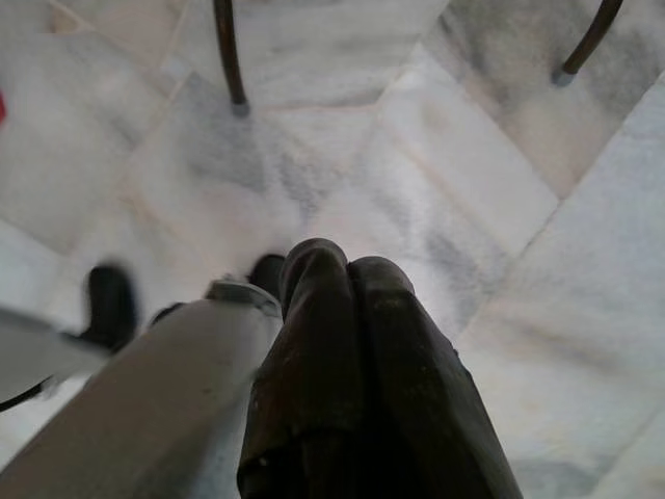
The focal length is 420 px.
What is the distance between the camera and the spot at 212,226, in m?

~0.609 meters

What is the depth value of the spot at 77,304, in m?

~0.616 meters

Given 0.3 meters, is the spot at 614,298 nearer the camera than that?

No

What depth would a depth sensor at the camera report for the spot at 621,447, in m?

~0.647 meters

What's the distance from my viewpoint to the spot at 165,81, in m?

~0.596 meters

In this picture, how far from the camera is the spot at 126,146, in m?

~0.602 meters

Quick one: depth of the spot at 113,113, in m?

~0.599 meters

